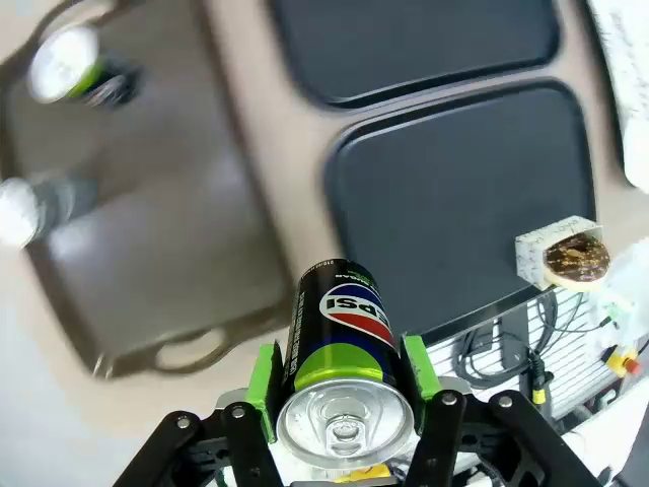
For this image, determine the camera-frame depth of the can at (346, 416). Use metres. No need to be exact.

0.11m

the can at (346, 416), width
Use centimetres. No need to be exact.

4cm

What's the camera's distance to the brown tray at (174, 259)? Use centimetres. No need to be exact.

36cm

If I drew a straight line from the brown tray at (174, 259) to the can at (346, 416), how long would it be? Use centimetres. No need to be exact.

30cm

